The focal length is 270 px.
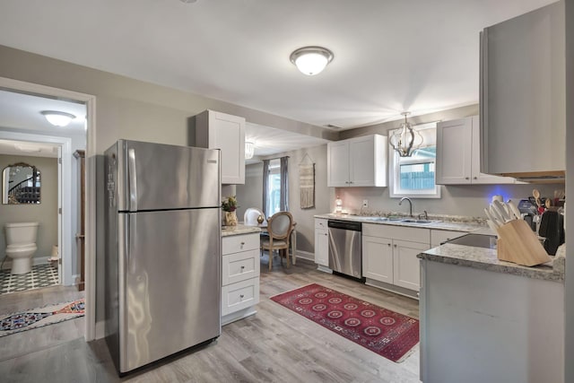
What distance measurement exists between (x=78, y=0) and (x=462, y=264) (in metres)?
2.60

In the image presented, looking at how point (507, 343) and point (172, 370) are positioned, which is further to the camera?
point (172, 370)

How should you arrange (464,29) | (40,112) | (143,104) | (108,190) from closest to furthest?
(464,29) → (108,190) → (143,104) → (40,112)

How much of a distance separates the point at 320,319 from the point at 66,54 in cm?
329

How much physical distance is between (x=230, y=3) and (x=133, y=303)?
2105mm

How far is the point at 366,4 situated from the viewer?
5.37ft

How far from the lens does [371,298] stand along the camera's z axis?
3.38 metres

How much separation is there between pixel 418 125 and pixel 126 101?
12.2ft

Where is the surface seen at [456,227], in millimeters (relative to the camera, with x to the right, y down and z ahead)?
(1927, 407, 3092)

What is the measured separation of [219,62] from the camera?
7.76ft

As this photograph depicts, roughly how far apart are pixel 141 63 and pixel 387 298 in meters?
3.65

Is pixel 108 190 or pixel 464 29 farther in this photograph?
pixel 108 190

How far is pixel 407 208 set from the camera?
408 cm

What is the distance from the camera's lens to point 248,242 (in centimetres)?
290

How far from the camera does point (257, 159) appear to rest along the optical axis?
6805 mm

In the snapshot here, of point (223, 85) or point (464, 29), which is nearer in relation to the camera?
point (464, 29)

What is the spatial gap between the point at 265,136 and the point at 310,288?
8.03 feet

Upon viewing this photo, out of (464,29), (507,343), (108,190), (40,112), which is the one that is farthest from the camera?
(40,112)

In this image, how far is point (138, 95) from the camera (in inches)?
106

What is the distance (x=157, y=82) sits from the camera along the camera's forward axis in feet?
9.07

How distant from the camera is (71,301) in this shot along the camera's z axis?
336 cm

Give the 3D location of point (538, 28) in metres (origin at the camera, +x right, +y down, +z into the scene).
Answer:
(1.07, -0.70, 1.17)

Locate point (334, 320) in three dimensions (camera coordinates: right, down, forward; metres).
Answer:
(0.49, 1.32, 2.79)
